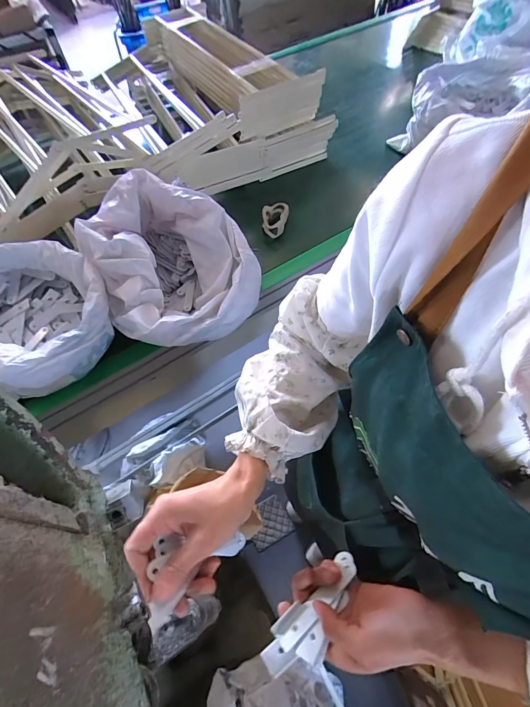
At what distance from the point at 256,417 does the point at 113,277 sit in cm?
48.0

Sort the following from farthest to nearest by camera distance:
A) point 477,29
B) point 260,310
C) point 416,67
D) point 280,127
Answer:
point 416,67 → point 477,29 → point 280,127 → point 260,310

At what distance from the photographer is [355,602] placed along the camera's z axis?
1.078 ft

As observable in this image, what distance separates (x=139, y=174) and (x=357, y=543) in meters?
0.79

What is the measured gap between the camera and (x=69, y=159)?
0.77 metres

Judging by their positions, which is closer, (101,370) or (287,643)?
(287,643)

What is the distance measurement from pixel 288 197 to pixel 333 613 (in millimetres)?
1081

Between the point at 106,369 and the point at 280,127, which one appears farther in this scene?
the point at 280,127

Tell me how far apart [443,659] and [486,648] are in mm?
39

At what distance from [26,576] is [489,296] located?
9.59 inches

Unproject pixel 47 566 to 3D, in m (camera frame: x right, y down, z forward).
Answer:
(-0.084, 0.082, 0.133)

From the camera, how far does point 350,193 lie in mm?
1190

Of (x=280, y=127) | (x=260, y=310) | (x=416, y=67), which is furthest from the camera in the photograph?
(x=416, y=67)

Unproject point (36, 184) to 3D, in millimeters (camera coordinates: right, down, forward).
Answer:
(-511, -378, 779)

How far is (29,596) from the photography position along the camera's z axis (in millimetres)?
116

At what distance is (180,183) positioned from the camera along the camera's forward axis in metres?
0.91

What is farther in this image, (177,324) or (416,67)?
(416,67)

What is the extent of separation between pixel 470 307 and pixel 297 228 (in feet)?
3.54

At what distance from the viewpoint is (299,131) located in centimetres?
96.0

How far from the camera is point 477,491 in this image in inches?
7.16

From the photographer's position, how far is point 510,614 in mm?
243

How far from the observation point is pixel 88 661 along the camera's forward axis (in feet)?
0.42

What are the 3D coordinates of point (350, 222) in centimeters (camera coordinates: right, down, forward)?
(30.4, -46.4, 123.3)
